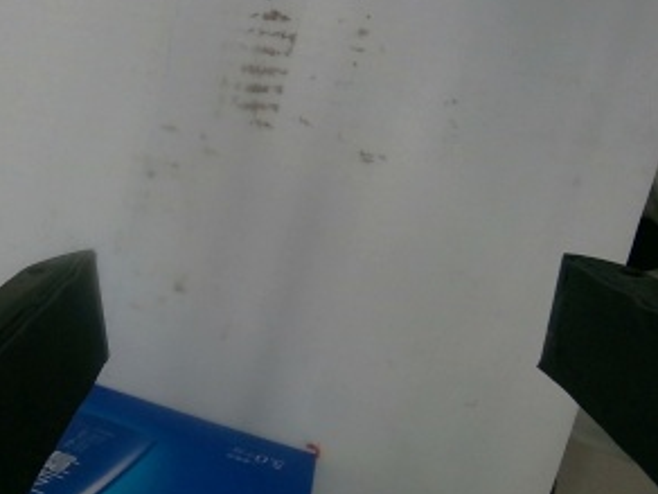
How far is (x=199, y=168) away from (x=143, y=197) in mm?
42

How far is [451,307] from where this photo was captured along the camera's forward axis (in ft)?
1.00

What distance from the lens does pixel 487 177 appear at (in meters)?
0.30

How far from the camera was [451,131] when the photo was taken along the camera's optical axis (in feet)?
0.99

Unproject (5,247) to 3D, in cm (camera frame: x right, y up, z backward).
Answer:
(-22.1, 0.0, -31.1)

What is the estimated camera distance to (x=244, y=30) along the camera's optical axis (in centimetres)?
30.2

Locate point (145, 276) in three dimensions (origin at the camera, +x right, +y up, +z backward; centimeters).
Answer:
(-12.1, -1.9, -30.9)

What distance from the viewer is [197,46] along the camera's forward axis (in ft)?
0.99

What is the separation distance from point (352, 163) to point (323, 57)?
6.7 centimetres

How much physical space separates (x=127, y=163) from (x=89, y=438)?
0.553 ft

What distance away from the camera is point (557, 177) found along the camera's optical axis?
0.30 m

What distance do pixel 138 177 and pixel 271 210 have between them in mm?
90

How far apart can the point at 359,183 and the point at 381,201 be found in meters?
0.02

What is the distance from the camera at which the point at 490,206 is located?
0.996 ft

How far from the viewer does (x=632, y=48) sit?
0.30 metres

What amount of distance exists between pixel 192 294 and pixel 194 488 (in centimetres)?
11.7

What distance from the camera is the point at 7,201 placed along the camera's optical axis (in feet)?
1.02

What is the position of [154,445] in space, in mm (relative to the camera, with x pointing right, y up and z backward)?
(-99, -113, -266)
